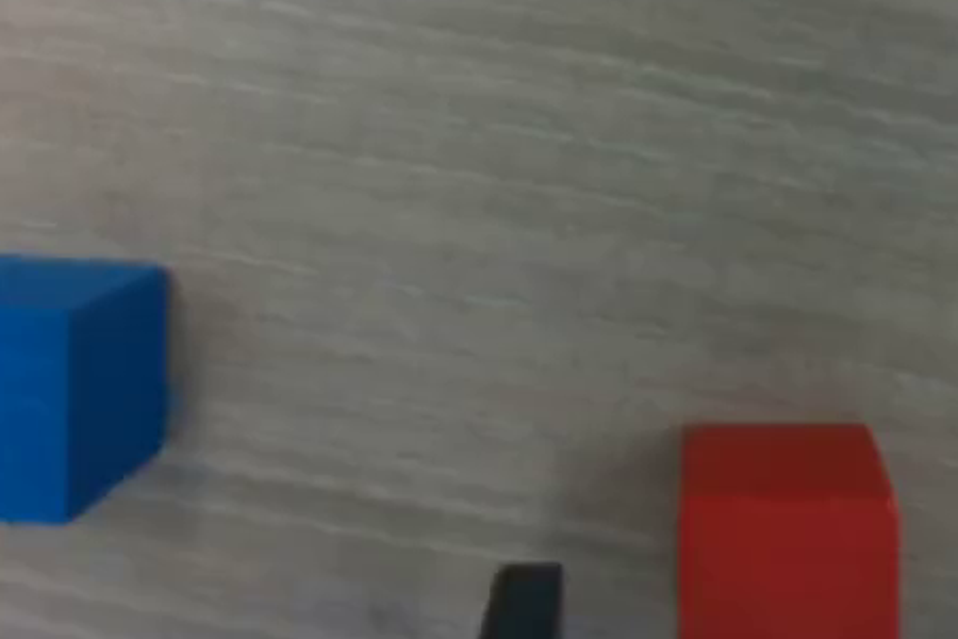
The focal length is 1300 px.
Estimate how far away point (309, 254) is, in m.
0.172
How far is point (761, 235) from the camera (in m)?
0.170
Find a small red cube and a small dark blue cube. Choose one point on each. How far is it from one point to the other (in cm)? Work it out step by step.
Small red cube: pixel (786, 533), depth ≈ 14.7 cm
Small dark blue cube: pixel (62, 382), depth ≈ 14.8 cm
Offset across the image ≈ 8.3 cm
Depth offset = 14.8 - 14.7 = 0.1 cm
Straight-line distance = √(offset across the image² + depth offset²) = √(8.3² + 0.1²) = 8.3 cm
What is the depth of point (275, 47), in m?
0.170
